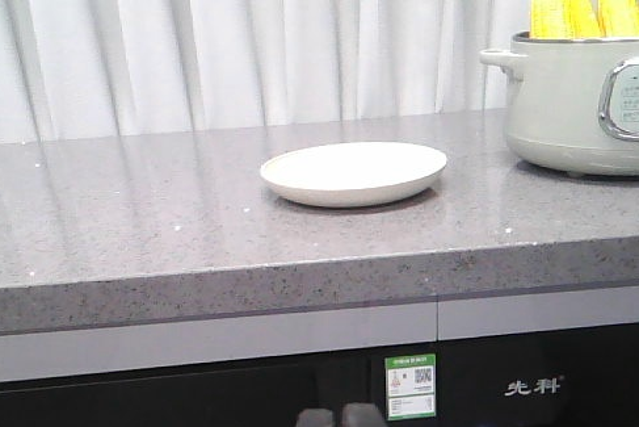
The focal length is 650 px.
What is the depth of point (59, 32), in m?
1.023
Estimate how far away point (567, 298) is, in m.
0.550
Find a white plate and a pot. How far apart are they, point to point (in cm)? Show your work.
White plate: pixel (345, 174), depth: about 73.4 cm
Pot: pixel (610, 105), depth: about 59.9 cm
Difference across the image: about 24.4 cm
Depth difference = 73.4 - 59.9 = 13.5 cm
Total distance = sqrt(difference across the image^2 + depth difference^2) = sqrt(24.4^2 + 13.5^2) = 27.9 cm
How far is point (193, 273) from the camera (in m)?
0.513
